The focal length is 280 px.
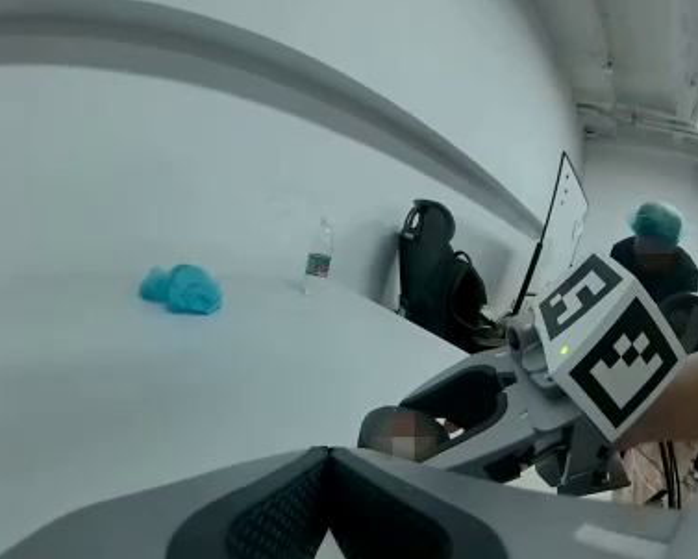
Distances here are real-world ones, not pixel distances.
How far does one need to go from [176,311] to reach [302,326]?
0.266m

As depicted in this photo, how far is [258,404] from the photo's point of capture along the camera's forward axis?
1.031 ft

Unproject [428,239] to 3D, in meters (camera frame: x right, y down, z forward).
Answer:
(0.334, -0.171, 1.171)

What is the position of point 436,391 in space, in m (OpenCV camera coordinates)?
(0.077, 0.095, 0.225)

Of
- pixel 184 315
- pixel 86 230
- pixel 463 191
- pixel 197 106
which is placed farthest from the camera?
pixel 463 191

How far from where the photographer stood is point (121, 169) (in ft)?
2.080

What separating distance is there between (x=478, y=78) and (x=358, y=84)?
872 millimetres

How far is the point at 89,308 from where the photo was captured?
417mm

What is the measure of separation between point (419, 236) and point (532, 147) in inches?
61.24

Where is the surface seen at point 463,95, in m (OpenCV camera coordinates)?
(0.576, -0.929, 1.264)

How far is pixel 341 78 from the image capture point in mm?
876

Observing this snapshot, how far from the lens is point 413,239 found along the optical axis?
4.071 feet

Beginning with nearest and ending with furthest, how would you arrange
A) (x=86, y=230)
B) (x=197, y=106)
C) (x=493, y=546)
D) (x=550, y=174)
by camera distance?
(x=493, y=546), (x=86, y=230), (x=197, y=106), (x=550, y=174)

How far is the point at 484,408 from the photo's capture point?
8.39 inches

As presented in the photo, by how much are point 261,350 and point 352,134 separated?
38.22 inches

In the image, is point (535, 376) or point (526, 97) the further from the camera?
point (526, 97)

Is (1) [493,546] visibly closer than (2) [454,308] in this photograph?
Yes

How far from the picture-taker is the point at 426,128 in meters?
1.181

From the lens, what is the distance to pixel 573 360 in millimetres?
111

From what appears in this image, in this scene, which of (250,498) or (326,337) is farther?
(326,337)

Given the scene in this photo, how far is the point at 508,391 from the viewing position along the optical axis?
165 mm

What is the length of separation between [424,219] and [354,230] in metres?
0.307

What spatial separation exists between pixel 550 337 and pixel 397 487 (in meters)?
0.126
